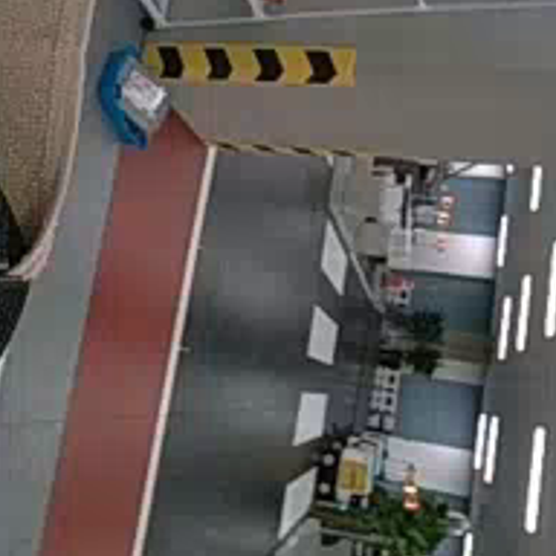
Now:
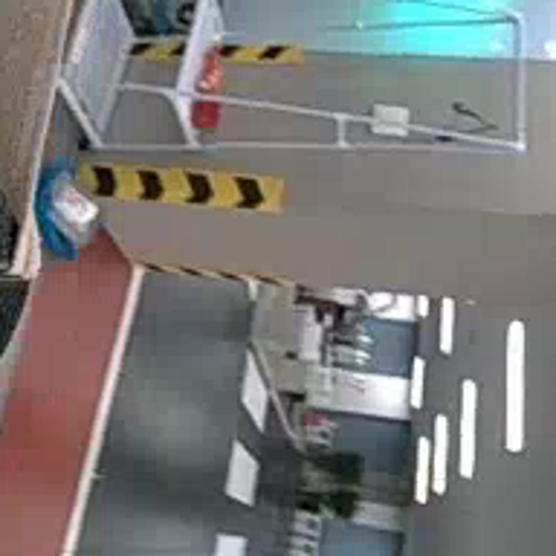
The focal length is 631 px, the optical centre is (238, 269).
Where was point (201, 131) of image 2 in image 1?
[267, 2]
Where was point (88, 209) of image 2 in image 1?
[156, 94]
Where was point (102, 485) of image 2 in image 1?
[190, 355]
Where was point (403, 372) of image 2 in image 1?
[488, 230]
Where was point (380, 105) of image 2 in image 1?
out of view
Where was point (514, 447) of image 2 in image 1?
out of view
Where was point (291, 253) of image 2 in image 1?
[368, 127]
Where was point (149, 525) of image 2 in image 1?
[235, 388]
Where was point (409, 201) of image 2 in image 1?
[497, 66]
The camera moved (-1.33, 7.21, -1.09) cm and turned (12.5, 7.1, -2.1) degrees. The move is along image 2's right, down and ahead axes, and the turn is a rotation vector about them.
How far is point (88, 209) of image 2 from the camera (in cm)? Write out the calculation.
Match in image 1: (156, 94)
Lens distortion: small
Corrected for the turn = (156, 94) rotated by (-12.5, -7.1, 2.1) degrees = (83, 229)
Shift in y = 229 - 209 = 20 px
Pixels from centre = 229 - 269 = -40 px
Depth = (focal length · move down - pixels from centre · move ahead) / shift = (631 · 7.21 - (-40) · (-1.09)) / 20 = (4549.51 - 43.6) / 20 = 4505.91 / 20 = 225.3 cm
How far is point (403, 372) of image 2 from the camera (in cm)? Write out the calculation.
Match in image 1: (488, 230)
Lens distortion: small
Corrected for the turn = (488, 230) rotated by (-12.5, -7.1, 2.1) degrees = (402, 375)
Shift in y = 375 - 372 = 3 px, too small to triangulate
Depth by eye ≈ 1458.0 cm
